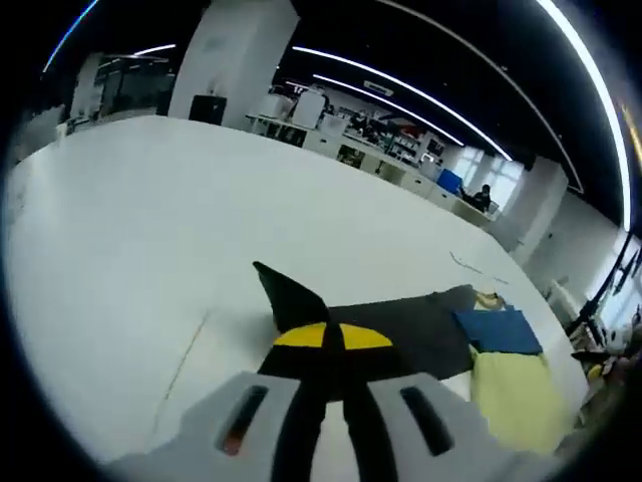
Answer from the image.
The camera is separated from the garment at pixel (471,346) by 0.240 m.
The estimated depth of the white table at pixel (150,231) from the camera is 0.233 m.
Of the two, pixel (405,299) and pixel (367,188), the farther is pixel (367,188).
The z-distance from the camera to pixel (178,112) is 1.741 m.
